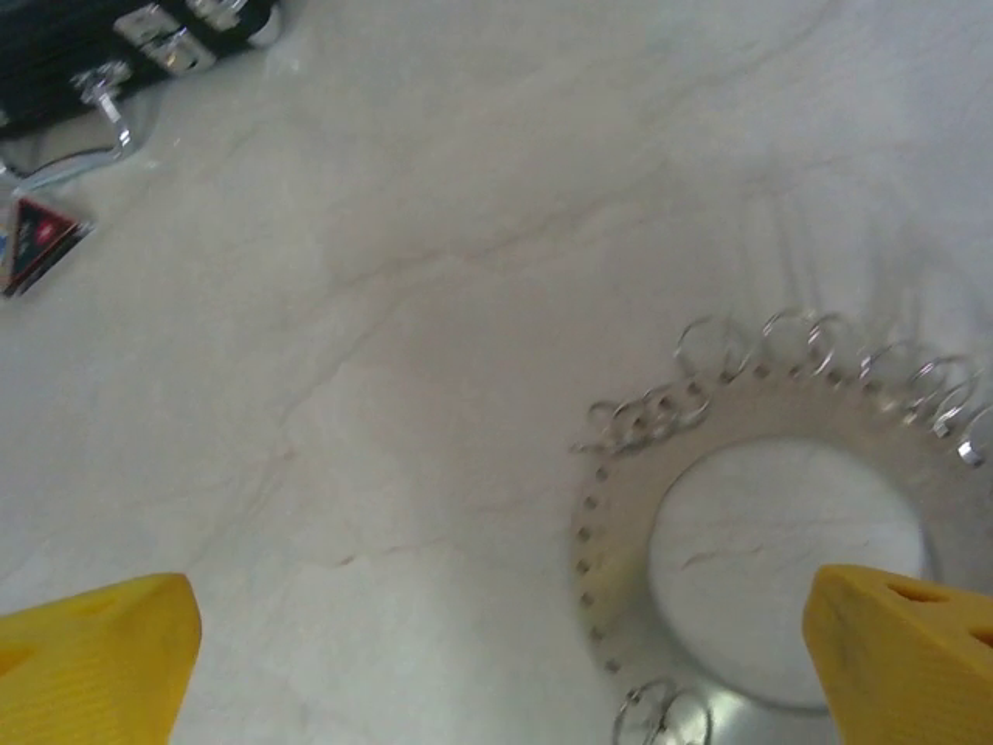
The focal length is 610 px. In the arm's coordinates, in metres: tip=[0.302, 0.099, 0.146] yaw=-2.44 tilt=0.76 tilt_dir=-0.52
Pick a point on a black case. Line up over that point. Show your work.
Black case: pixel (53, 39)
Where the gripper would land: (615, 561)
Offset right in the image ≈ -0.257 m
Offset up in the image ≈ 0.252 m
Image right, in the arm's axes = (cos(yaw), sin(yaw)) = (cos(-2.44), sin(-2.44)) = (-0.764, -0.645)
Image up, in the arm's axes = (-sin(yaw), cos(yaw)) = (0.645, -0.764)
Move = offset right × image right + offset up × image up = -0.257 × (-0.764, -0.645) + 0.252 × (0.645, -0.764) = (0.359, -0.027) m
Goal = tip + move = (0.302, 0.099) + (0.359, -0.027) = (0.661, 0.072) m
Distance to move = √(0.359² + (-0.027)²) = 0.360 m
Already lined up (within 0.02 m)? 0.360 ≥ 0.02, so no
